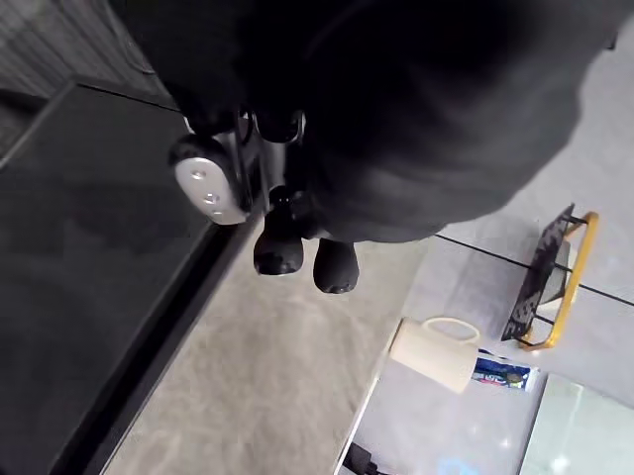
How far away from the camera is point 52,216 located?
11.88 inches

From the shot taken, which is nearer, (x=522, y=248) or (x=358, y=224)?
(x=358, y=224)

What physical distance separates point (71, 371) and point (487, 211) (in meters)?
0.317

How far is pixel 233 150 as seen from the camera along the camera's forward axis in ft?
0.295

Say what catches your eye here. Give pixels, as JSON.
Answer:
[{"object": "mug", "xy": [436, 352]}]

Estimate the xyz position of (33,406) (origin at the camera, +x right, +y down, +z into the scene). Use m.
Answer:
(-0.235, 0.127, 0.236)

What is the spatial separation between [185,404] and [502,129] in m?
0.254

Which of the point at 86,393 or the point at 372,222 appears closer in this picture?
the point at 372,222

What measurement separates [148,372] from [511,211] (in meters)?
0.758

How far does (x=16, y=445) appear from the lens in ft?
0.746

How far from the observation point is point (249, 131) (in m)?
0.096

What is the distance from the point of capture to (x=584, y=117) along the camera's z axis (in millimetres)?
758

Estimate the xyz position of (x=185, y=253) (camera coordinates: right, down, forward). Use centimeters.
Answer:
(-12.3, 0.5, 26.4)

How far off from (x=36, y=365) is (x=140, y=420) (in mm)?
113

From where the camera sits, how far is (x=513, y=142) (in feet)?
0.159

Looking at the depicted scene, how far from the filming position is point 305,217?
0.350 ft

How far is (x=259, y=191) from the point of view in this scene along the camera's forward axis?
0.424 feet

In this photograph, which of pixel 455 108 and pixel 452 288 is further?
pixel 452 288
